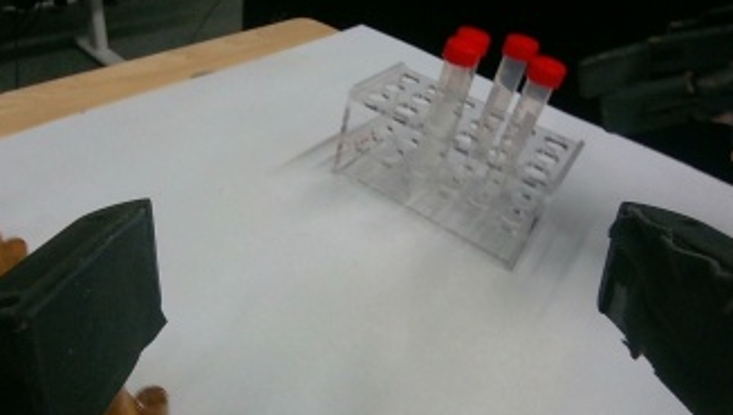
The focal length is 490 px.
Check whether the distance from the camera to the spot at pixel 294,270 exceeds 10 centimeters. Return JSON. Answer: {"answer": true}
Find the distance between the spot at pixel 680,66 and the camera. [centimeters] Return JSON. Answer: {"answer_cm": 30.6}
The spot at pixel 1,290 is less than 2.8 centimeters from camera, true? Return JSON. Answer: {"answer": false}
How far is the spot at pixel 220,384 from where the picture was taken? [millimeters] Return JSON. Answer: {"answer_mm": 234}
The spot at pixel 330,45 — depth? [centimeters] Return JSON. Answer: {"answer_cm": 58.9}
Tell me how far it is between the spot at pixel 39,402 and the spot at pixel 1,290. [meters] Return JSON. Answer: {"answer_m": 0.015}
